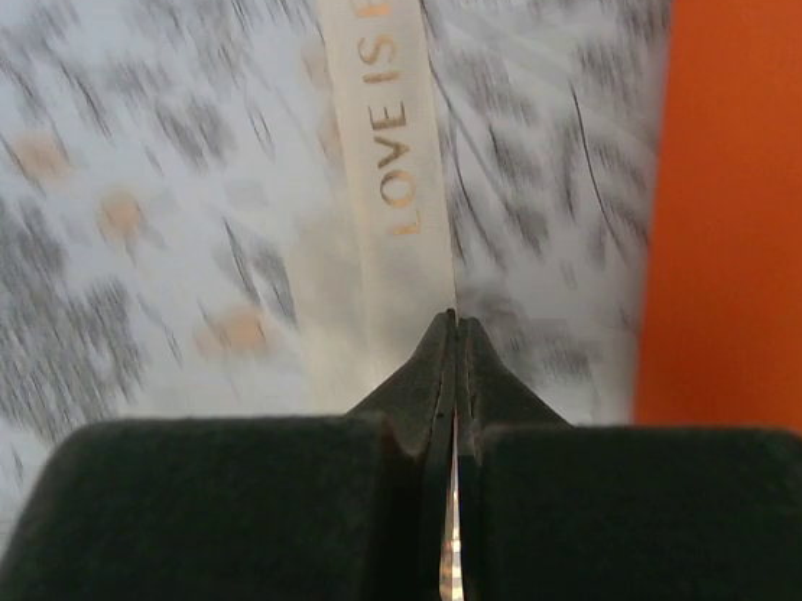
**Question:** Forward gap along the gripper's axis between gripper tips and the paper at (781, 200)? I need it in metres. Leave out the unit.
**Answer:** 0.014

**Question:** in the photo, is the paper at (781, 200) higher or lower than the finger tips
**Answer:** higher

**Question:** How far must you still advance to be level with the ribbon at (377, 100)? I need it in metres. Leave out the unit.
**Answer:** 0.042

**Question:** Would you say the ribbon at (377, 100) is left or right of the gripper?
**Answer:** left

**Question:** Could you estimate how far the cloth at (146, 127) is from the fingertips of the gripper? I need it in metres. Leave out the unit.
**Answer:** 0.101

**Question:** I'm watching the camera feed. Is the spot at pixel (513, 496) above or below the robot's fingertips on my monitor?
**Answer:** below

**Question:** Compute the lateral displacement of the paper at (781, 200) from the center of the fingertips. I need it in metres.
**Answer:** 0.076 to the right

